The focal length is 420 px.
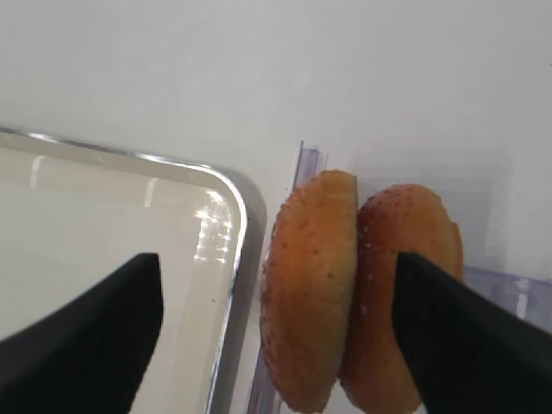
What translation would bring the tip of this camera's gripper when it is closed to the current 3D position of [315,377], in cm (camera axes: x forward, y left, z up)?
(0.8, -1.2, -3.1)

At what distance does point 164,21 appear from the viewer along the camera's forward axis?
0.831 ft

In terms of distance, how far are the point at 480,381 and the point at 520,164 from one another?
188 mm

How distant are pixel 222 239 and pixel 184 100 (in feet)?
0.280

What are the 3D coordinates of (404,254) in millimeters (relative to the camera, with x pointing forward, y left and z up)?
(117, -35, -17)

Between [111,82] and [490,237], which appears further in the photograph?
[111,82]

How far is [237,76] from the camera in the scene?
24.8cm

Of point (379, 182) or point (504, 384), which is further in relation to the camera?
point (379, 182)

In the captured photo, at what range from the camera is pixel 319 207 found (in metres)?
0.143

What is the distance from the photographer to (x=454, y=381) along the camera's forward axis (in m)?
0.086

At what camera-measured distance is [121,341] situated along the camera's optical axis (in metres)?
0.094

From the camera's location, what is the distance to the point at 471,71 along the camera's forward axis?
0.774 feet

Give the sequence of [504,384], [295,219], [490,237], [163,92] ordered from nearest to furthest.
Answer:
1. [504,384]
2. [295,219]
3. [490,237]
4. [163,92]

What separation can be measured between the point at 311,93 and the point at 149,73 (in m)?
0.097

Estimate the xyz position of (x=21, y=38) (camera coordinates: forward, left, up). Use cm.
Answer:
(26.0, 15.7, 9.5)

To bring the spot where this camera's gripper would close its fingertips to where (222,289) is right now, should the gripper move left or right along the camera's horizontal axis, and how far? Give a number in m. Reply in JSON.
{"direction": "left", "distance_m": 0.032}

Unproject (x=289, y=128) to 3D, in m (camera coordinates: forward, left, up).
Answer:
(0.245, -0.006, 0.038)

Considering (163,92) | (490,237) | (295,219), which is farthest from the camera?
(163,92)

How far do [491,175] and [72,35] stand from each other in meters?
0.257

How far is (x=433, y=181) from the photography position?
23.4 centimetres

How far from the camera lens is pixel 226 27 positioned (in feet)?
0.822

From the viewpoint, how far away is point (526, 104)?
23.2 cm

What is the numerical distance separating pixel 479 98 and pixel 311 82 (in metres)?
0.093

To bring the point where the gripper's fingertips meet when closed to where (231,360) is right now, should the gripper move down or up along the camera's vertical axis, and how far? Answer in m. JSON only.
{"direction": "down", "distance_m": 0.068}

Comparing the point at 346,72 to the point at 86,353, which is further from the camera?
the point at 346,72

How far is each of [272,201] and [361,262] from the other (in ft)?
0.314

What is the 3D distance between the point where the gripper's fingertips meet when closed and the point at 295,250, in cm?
1.7
